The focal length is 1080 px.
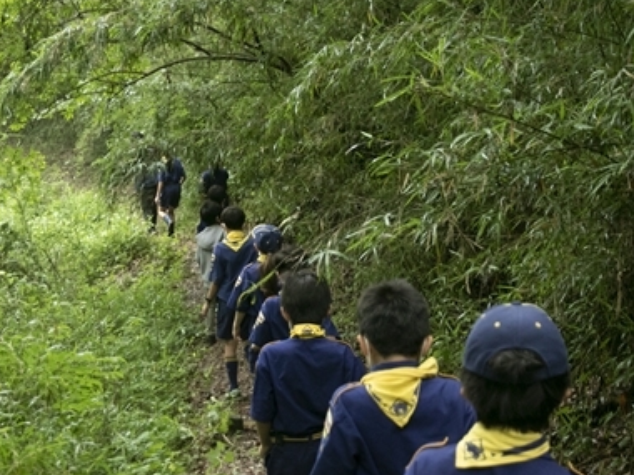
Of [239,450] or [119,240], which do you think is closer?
[239,450]

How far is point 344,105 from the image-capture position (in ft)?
25.2

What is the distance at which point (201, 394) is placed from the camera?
1027 cm

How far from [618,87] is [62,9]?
25.1 feet

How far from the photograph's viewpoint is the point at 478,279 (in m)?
7.55

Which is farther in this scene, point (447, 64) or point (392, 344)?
point (447, 64)

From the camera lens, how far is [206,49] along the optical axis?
36.5 ft

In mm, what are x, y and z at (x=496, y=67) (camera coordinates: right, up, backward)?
(891, 845, -5424)

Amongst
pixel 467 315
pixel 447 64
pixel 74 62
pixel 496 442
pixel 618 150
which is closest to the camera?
pixel 496 442

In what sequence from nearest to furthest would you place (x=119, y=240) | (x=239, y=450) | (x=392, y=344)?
(x=392, y=344) → (x=239, y=450) → (x=119, y=240)

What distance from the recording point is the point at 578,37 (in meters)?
5.48

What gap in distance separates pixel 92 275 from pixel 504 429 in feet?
43.0

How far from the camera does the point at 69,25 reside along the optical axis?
32.9ft

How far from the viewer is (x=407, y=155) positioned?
614 centimetres

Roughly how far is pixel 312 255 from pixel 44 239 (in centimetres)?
1004

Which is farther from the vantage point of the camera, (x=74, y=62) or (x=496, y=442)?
(x=74, y=62)

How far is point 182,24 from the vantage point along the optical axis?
8.97 metres

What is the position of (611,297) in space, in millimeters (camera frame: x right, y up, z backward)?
(1428, -292, -5276)

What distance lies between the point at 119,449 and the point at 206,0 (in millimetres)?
3639

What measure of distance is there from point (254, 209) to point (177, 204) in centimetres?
540

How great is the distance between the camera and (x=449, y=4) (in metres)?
6.42

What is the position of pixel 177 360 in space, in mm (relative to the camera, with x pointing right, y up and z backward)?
(-1429, -1266, -11056)

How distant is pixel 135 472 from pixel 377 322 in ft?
13.0
